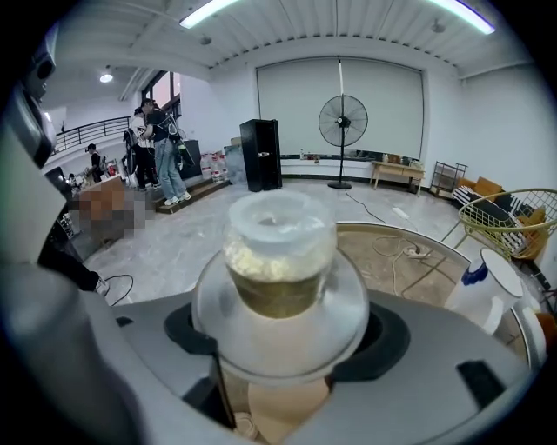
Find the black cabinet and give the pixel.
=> 262,156
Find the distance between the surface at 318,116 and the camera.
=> 2.22 metres.
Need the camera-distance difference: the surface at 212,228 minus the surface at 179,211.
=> -0.47 metres.
